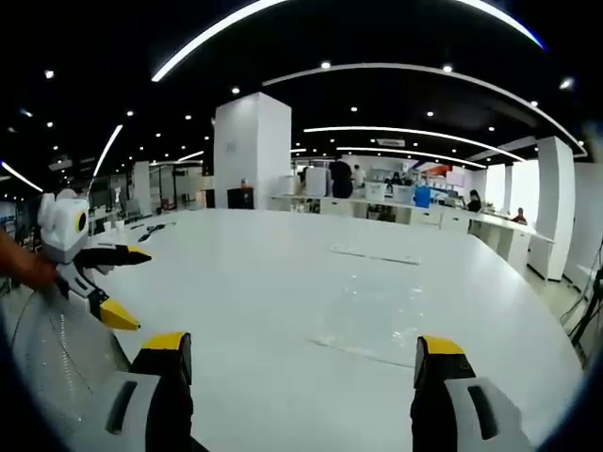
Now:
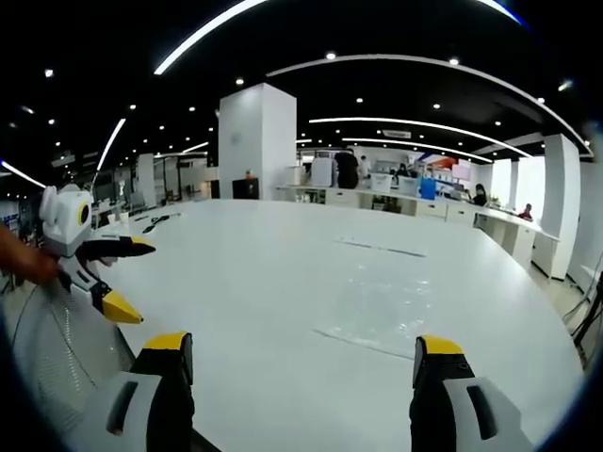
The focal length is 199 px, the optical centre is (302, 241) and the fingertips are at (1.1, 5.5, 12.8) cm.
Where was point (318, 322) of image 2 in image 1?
[312, 331]
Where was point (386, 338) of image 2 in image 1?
[380, 347]
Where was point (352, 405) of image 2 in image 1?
[348, 412]
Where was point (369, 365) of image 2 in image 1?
[364, 374]
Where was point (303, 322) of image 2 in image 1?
[298, 331]
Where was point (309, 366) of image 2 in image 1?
[304, 374]
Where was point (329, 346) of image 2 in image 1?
[323, 354]
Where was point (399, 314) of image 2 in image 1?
[393, 323]
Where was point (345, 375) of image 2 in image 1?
[340, 383]
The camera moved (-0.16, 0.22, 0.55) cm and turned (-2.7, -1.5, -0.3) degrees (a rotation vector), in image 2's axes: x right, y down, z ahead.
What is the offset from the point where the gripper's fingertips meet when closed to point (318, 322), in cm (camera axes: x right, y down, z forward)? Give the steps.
Match in image 1: (312, 331)
Lens distortion: small
Without the rotation = (312, 331) rotated by (2.7, 1.5, 0.3) degrees = (317, 320)
Shift in y = 320 - 322 = -2 px, too small to triangulate
Depth by eye: about 27.7 cm
Right of the camera: about 2.4 cm
Down from the camera: about 12.1 cm
Offset = (right, down, depth) - fingertips = (2.4, 12.1, 27.7) - (1.1, 5.5, 12.8) = (1.3, 6.6, 14.9) cm
Between the fingers? no
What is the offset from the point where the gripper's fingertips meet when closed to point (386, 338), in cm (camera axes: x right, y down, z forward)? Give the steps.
Match in image 1: (380, 347)
Lens distortion: too large to triangulate
Depth by eye: about 23.5 cm
Right of the camera: about 11.6 cm
Down from the camera: about 13.6 cm
Offset = (right, down, depth) - fingertips = (11.6, 13.6, 23.5) - (1.1, 5.5, 12.8) = (10.5, 8.1, 10.7) cm
Between the fingers? no
